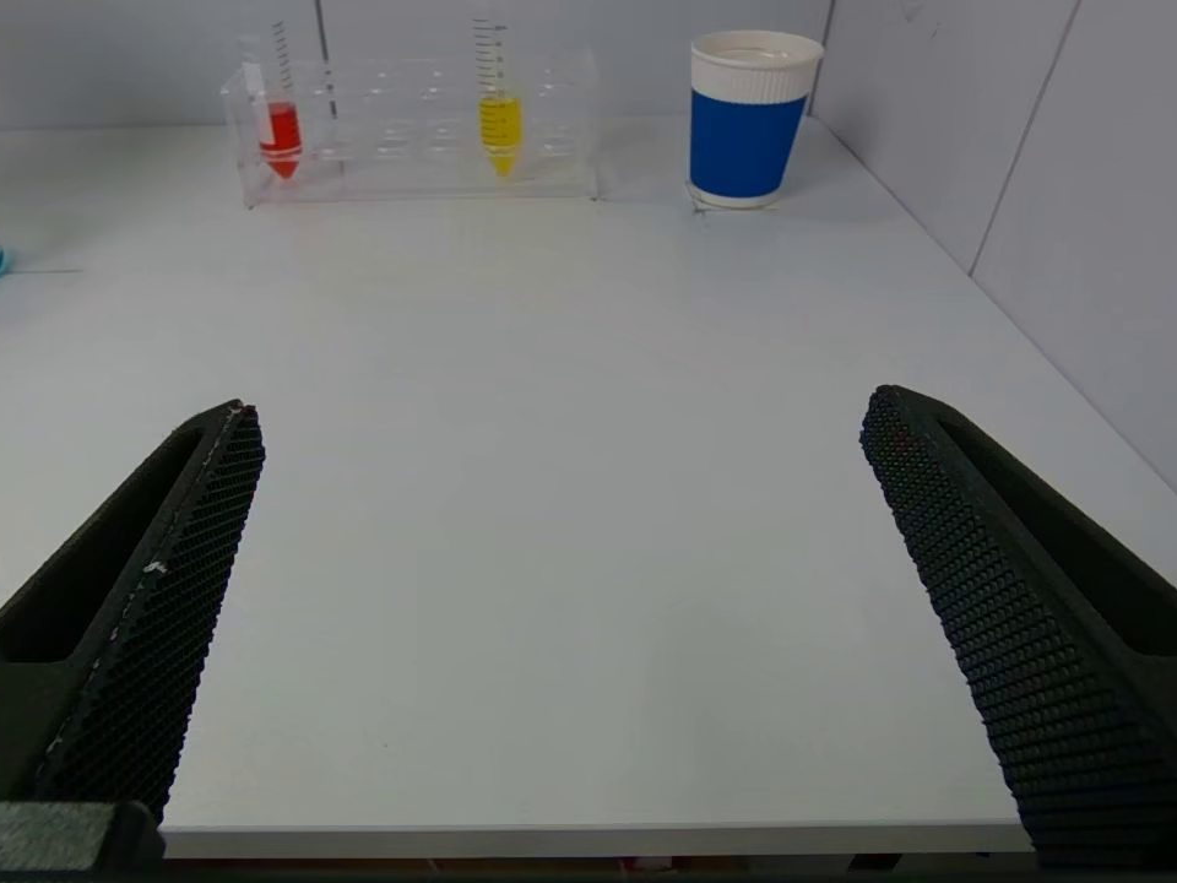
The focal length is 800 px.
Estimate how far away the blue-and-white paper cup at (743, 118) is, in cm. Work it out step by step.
Actual size ≈ 6.3 cm
Edge pixels: (692, 118), (800, 120)
Size in pixels = √((800 - 692)² + (120 - 118)²) = 108 px
Distance from the camera = focal length · actual size / size in pixels = 800 · 6.3 / 108 = 46.7 cm
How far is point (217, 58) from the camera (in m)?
0.640
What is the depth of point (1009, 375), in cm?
36.6
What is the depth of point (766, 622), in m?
0.261
